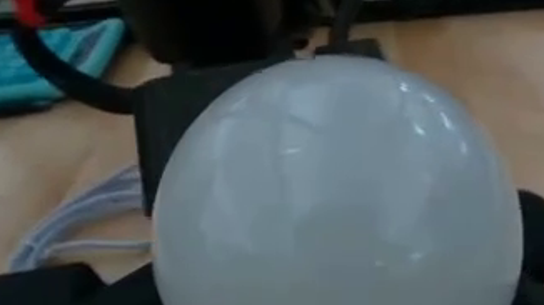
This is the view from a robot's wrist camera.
**which way in the cam pic up or down so the jaws face the frosted white lightbulb located at x=337, y=235**
Shift up.

